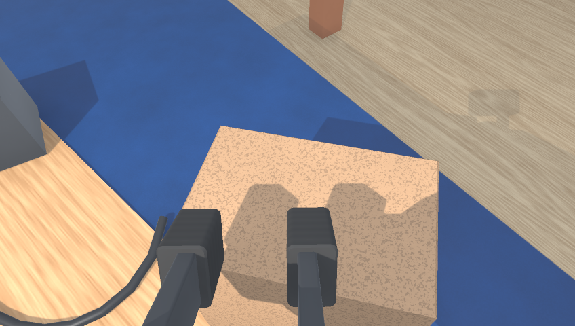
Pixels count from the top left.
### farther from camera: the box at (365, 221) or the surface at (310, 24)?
The surface at (310, 24).

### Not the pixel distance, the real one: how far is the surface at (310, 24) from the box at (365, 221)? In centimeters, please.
About 164.2 centimeters.

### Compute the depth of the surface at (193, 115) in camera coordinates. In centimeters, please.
About 29.2 centimeters.

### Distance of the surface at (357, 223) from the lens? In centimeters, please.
About 12.4 centimeters.

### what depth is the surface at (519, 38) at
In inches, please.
About 63.1 inches.

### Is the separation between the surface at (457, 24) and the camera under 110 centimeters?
No.

